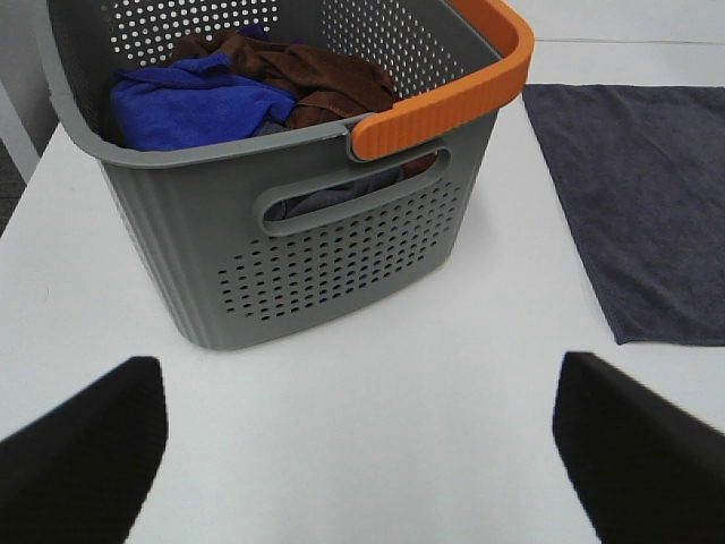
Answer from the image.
Measure the straight-line distance from point (644, 493) to the towel @ (646, 204).

Roughly 0.488 m.

how far away is point (657, 81) from point (237, 110)

Roughly 0.494 m.

Looking at this photo, what's the depth of the towel @ (646, 204)?

Roughly 0.519 m.

